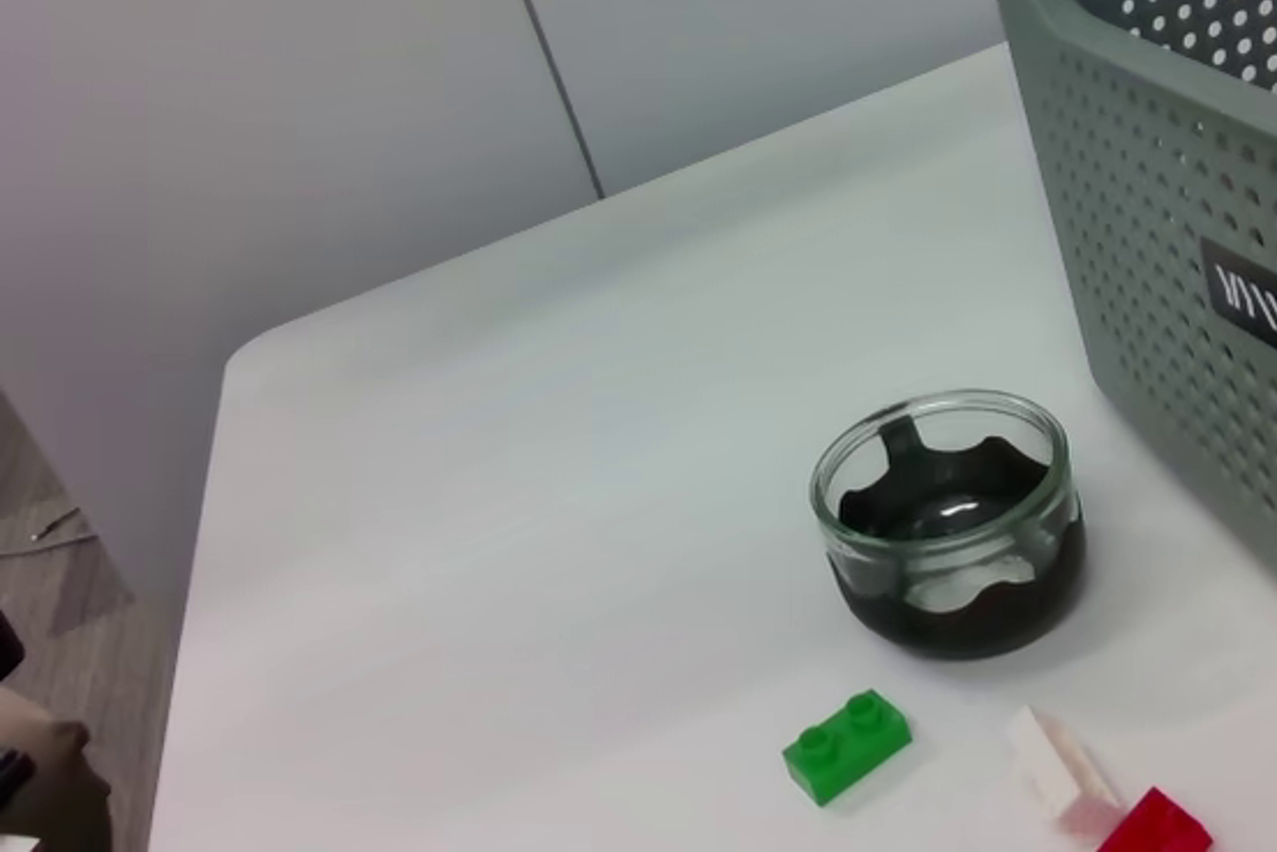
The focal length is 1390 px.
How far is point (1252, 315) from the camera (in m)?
0.331
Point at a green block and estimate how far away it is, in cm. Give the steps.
Pixel: (839, 749)
Opposite edges: (795, 781), (894, 709)
Apparent size = sqrt((894 - 795)**2 + (781 - 709)**2) = 122 px
Real size ~ 3.2 cm
Depth = focal length * real size / apparent size = 1390 * 3.2 / 122 = 36.5 cm
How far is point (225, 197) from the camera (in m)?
0.775
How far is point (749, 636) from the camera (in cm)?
43.3
